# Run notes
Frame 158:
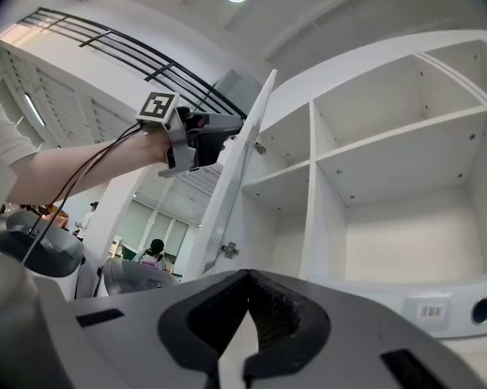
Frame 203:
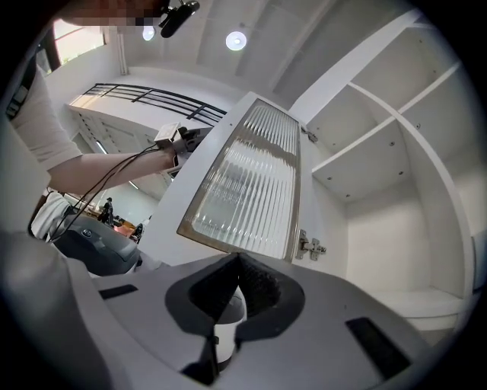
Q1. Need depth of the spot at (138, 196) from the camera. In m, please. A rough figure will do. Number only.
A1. 1.82

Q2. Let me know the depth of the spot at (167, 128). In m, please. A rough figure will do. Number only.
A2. 0.26

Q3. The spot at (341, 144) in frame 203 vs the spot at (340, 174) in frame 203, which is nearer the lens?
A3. spot at (340, 174) in frame 203

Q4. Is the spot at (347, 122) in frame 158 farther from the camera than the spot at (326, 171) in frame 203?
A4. Yes.

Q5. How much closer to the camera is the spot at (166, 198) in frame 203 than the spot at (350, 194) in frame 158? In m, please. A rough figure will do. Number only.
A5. 0.19

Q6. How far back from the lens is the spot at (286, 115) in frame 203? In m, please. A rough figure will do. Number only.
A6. 0.42

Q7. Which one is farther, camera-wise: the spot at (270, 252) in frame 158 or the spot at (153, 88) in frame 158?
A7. spot at (153, 88) in frame 158

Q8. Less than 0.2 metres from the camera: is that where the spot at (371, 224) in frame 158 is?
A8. No.

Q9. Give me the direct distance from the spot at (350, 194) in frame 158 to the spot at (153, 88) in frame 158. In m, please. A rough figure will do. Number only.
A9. 2.22

